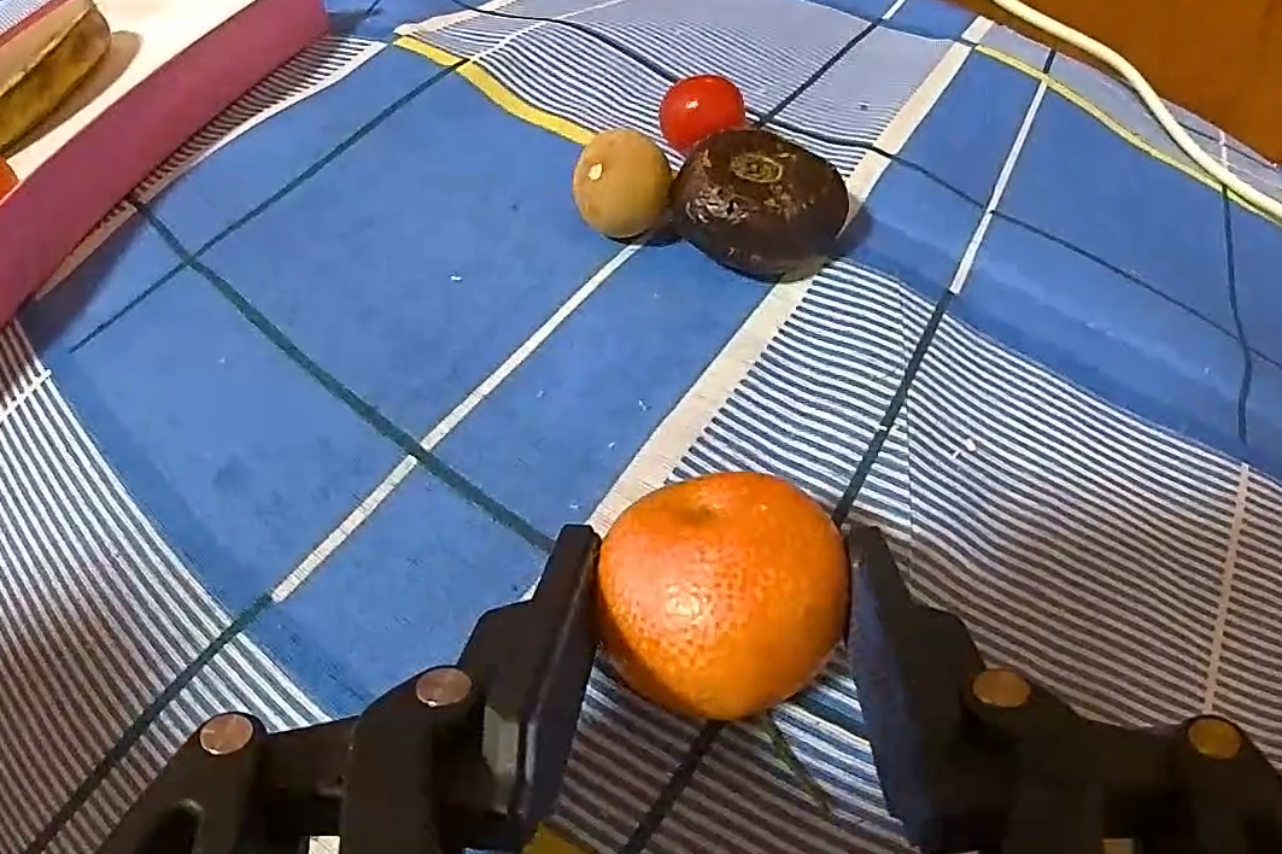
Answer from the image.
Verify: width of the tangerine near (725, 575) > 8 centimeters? no
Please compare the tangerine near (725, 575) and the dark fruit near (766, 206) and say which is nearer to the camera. tangerine
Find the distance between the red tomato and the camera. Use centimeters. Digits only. 20.4
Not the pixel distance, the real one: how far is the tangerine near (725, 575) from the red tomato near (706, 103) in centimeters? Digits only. 14.5
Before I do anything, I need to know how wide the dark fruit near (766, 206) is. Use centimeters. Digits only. 4.2
